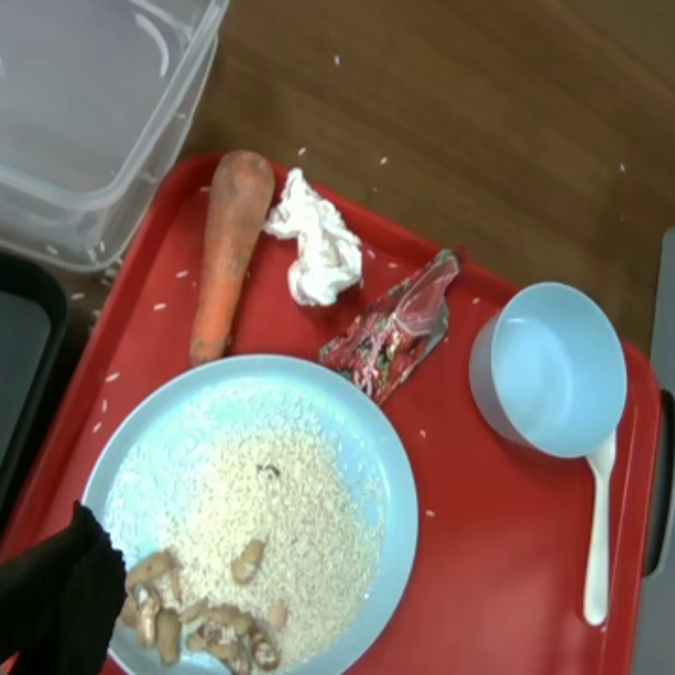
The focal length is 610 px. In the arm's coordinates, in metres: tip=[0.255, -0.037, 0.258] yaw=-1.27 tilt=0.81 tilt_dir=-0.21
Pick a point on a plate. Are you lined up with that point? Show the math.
Plate: pixel (242, 390)
Spot straight below the gripper: (182, 501)
Error right in the picture ≈ 0.027 m
Error up in the picture ≈ 0.062 m
Picture right, in the arm's axes = (cos(yaw), sin(yaw)) = (cos(-1.27), sin(-1.27)) = (0.296, -0.955)
Picture up, in the arm's axes = (-sin(yaw), cos(yaw)) = (0.955, 0.296)
Move = error right × picture right + error up × picture up = 0.027 × (0.296, -0.955) + 0.062 × (0.955, 0.296) = (0.067, -0.007) m
Target = tip + move = (0.255, -0.037) + (0.067, -0.007) = (0.322, -0.044) m
Length of the move = √(0.067² + (-0.007)²) = 0.067 m
Lined up (within 0.02 m)? 0.067 ≥ 0.02, so no
